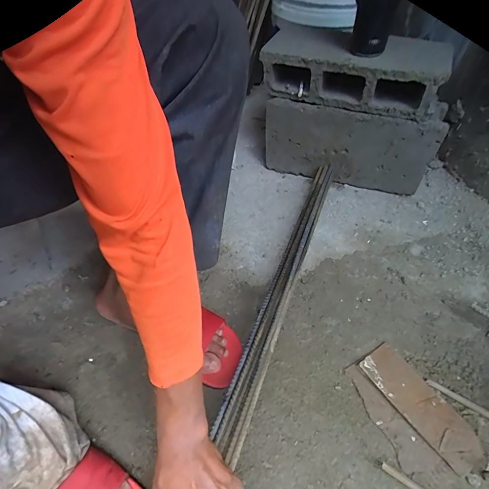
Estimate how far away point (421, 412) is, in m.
0.497
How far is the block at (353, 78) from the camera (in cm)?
75.6
